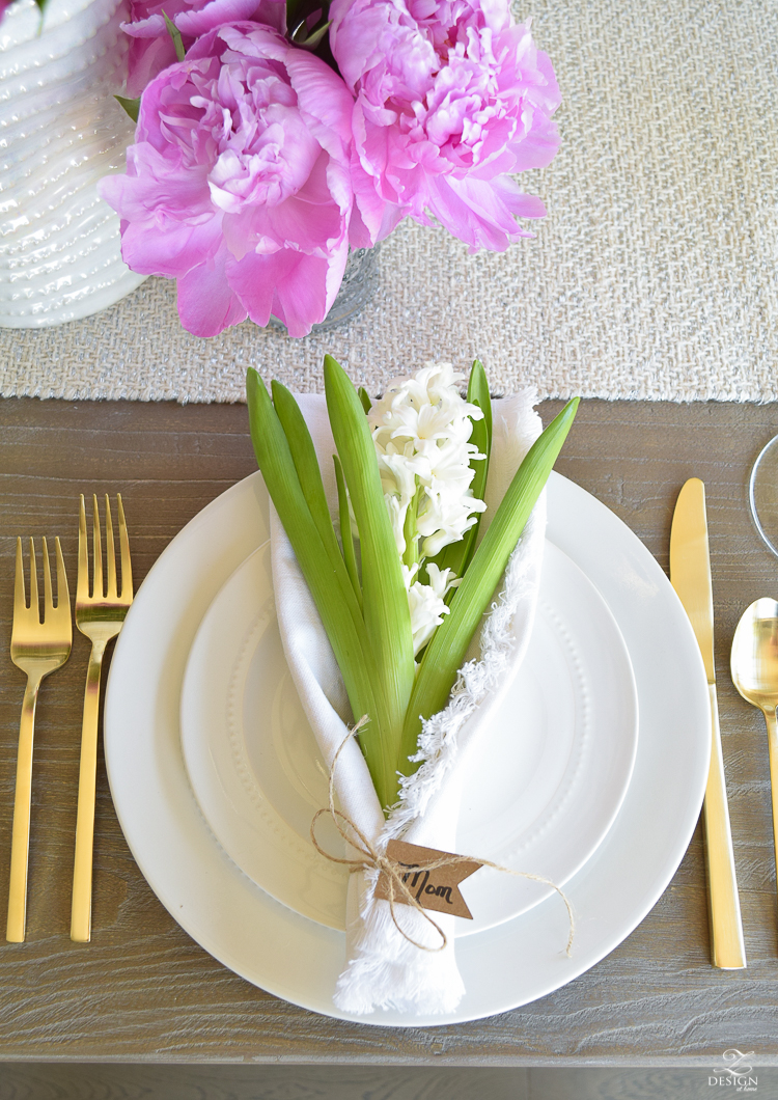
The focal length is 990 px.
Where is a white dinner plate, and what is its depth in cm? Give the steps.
Position in the image: (315, 945)
Opposite edges: (109, 769), (702, 782)
Span in the image = √((702 − 109)² + (782 − 769)²) = 593 px
Physical span ≈ 26.5 cm
Distance from the camera = focal length × physical span / span in the image = 990 × 26.5 / 593 = 44.2 cm
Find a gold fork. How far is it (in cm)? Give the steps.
Position in the image: (100, 634)
Opposite edges: (77, 940), (107, 498)
Span in the image = √((107 − 77)² + (940 − 498)²) = 443 px
Physical span ≈ 21.2 cm
Distance from the camera = focal length × physical span / span in the image = 990 × 21.2 / 443 = 47.4 cm
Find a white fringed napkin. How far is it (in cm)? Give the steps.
Position in the image: (442, 733)
Opposite edges: (381, 1006), (495, 403)
Span in the image = √((495 − 381)² + (1006 − 403)²) = 614 px
Physical span ≈ 25.9 cm
Distance from the camera = focal length × physical span / span in the image = 990 × 25.9 / 614 = 41.8 cm
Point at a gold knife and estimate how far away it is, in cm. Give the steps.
Position in the image: (717, 807)
Opposite edges: (690, 477), (729, 969)
Span in the image = √((729 − 690)² + (969 − 477)²) = 494 px
Physical span ≈ 24.3 cm
Distance from the camera = focal length × physical span / span in the image = 990 × 24.3 / 494 = 48.7 cm
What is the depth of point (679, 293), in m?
0.58
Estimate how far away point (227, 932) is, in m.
0.42
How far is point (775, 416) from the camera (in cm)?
55.8
